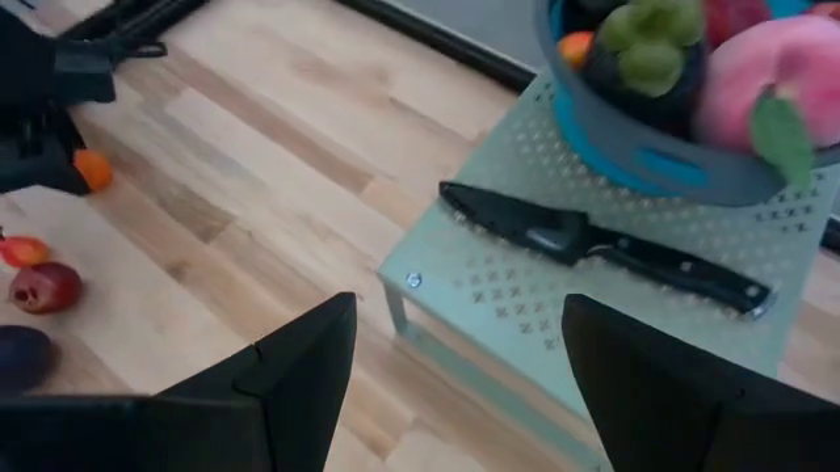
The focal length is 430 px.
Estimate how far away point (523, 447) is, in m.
0.340
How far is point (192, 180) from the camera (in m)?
0.456
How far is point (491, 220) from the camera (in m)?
0.265
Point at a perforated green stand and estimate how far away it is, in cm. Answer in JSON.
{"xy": [499, 302], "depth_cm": 25.3}
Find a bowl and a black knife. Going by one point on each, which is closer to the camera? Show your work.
Bowl: at (658, 165), depth ≈ 19.9 cm
Black knife: at (604, 243), depth ≈ 25.5 cm
Depths: 19.9 < 25.5
Closer to the camera: bowl
